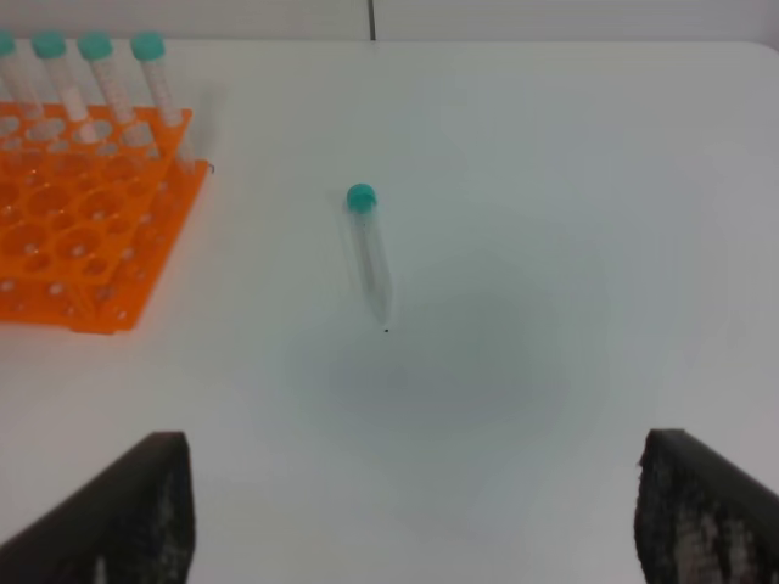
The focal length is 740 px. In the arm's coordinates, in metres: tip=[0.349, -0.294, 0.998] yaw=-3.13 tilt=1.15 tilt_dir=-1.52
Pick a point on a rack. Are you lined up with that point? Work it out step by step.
Rack: at (73, 237)
Going straight down, the gripper lands: below the picture
Offset right in the picture ≈ -0.204 m
Offset up in the picture ≈ 0.283 m
Picture right, in the arm's axes = (cos(yaw), sin(yaw)) = (cos(-3.13), sin(-3.13)) = (-1.000, -0.012)
Picture up, in the arm's axes = (-sin(yaw), cos(yaw)) = (0.012, -1.000)
Move = offset right * picture right + offset up * picture up = -0.204 * (-1.000, -0.012) + 0.283 * (0.012, -1.000) = (0.207, -0.281) m
Goal = tip + move = (0.349, -0.294) + (0.207, -0.281) = (0.556, -0.575) m
Length of the move = sqrt(0.207^2 + (-0.281)^2) = 0.349 m
Lined up (within 0.02 m)? 0.349 >= 0.02, so no
